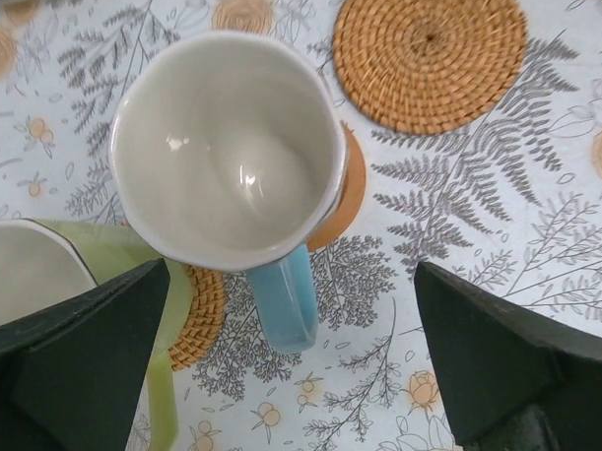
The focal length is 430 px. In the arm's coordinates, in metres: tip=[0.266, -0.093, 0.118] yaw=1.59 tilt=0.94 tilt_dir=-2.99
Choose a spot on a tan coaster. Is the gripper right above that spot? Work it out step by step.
Tan coaster: pixel (359, 182)
Where the gripper would land: (289, 272)
Gap right in the image ≈ 0.022 m
Gap up in the image ≈ 0.047 m
Image right, in the arm's axes = (cos(yaw), sin(yaw)) = (cos(1.59), sin(1.59)) = (-0.019, 1.000)
Image up, in the arm's axes = (-sin(yaw), cos(yaw)) = (-1.000, -0.019)
Move = gap right × image right + gap up × image up = 0.022 × (-0.019, 1.000) + 0.047 × (-1.000, -0.019) = (-0.047, 0.021) m
New position = tip + move = (0.266, -0.093) + (-0.047, 0.021) = (0.219, -0.072) m
Length of the move = √((-0.047)² + 0.021²) = 0.051 m
Lined up (within 0.02 m)? 0.051 ≥ 0.02, so no
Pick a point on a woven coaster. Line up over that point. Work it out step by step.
Woven coaster: pixel (428, 32)
Where the gripper would land: (289, 272)
Gap right in the image ≈ 0.062 m
Gap up in the image ≈ 0.133 m
Image right, in the arm's axes = (cos(yaw), sin(yaw)) = (cos(1.59), sin(1.59)) = (-0.019, 1.000)
Image up, in the arm's axes = (-sin(yaw), cos(yaw)) = (-1.000, -0.019)
Move = gap right × image right + gap up × image up = 0.062 × (-0.019, 1.000) + 0.133 × (-1.000, -0.019) = (-0.134, 0.059) m
New position = tip + move = (0.266, -0.093) + (-0.134, 0.059) = (0.132, -0.034) m
Length of the move = √((-0.134)² + 0.059²) = 0.146 m
Lined up already (within 0.02 m)? 0.146 ≥ 0.02, so no
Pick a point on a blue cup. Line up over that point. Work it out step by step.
Blue cup: pixel (228, 140)
Where the gripper would land: (289, 272)
Gap right in the image ≈ -0.047 m
Gap up in the image ≈ 0.066 m
Image right, in the arm's axes = (cos(yaw), sin(yaw)) = (cos(1.59), sin(1.59)) = (-0.019, 1.000)
Image up, in the arm's axes = (-sin(yaw), cos(yaw)) = (-1.000, -0.019)
Move = gap right × image right + gap up × image up = -0.047 × (-0.019, 1.000) + 0.066 × (-1.000, -0.019) = (-0.065, -0.048) m
New position = tip + move = (0.266, -0.093) + (-0.065, -0.048) = (0.201, -0.141) m
Length of the move = √((-0.065)² + (-0.048)²) = 0.081 m
Lined up already (within 0.02 m)? 0.081 ≥ 0.02, so no
